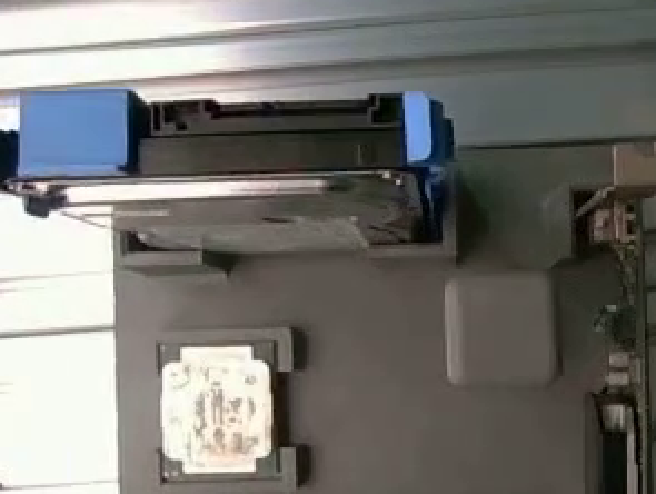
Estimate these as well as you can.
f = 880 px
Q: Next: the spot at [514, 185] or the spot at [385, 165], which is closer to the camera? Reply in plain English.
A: Comparing how far the spot at [514, 185] and the spot at [385, 165] are from the camera, the nearer is the spot at [385, 165].
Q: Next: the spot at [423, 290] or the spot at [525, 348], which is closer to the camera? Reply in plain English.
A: Comparing how far the spot at [423, 290] and the spot at [525, 348] are from the camera, the nearer is the spot at [525, 348].
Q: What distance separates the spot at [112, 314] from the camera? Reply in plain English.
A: Relative to the camera, the spot at [112, 314] sits at a depth of 14.8 inches.
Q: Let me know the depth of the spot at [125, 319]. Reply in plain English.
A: The estimated depth of the spot at [125, 319] from the camera is 14.6 inches.
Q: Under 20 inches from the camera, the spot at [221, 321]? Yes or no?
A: Yes.
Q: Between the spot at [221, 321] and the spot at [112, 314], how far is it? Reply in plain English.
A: The vector from the spot at [112, 314] to the spot at [221, 321] has a length of 1.9 inches.
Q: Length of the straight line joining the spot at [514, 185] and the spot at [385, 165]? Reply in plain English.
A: The spot at [385, 165] lies at a distance from the spot at [514, 185] of about 6.0 inches.
